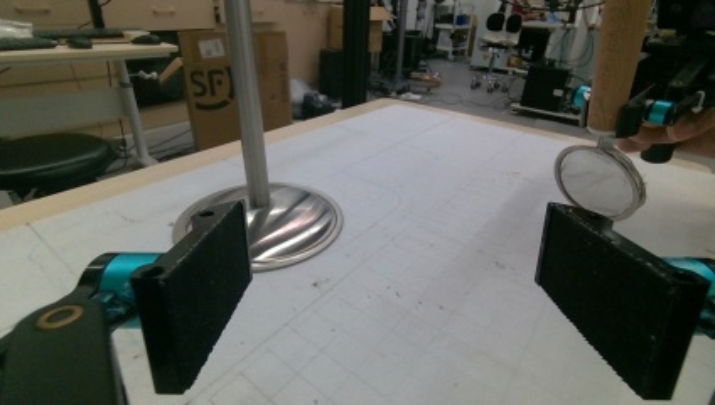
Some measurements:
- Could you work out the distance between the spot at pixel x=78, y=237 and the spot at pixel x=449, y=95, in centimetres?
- approximately 369.8 centimetres
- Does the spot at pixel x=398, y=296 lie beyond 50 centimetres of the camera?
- no
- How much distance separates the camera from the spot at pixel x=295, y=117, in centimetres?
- approximately 259.4 centimetres
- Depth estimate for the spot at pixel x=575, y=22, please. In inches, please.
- approximately 118.8 inches
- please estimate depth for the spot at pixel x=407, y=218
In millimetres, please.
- approximately 353 millimetres
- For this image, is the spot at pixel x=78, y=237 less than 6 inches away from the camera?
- no
